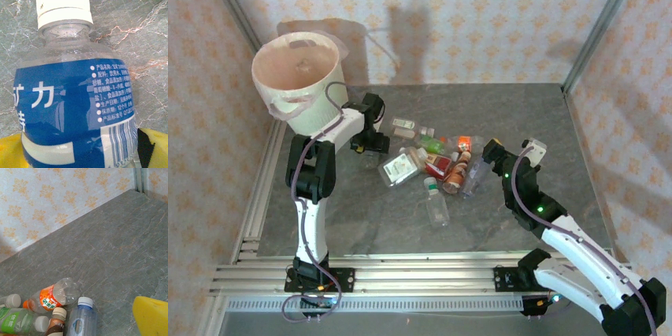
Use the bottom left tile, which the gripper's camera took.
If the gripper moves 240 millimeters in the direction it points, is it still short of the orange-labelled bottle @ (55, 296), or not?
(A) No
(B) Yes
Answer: A
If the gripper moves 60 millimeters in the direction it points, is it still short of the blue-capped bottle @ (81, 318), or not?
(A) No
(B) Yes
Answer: B
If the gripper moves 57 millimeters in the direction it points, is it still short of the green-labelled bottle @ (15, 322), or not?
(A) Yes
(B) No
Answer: A
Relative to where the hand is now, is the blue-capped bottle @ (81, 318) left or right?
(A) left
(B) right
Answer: B
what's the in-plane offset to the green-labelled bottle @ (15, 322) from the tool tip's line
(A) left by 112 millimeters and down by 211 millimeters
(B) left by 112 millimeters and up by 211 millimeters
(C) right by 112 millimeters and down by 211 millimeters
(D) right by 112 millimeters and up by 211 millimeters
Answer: A
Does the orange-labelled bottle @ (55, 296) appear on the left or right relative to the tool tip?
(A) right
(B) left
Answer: B
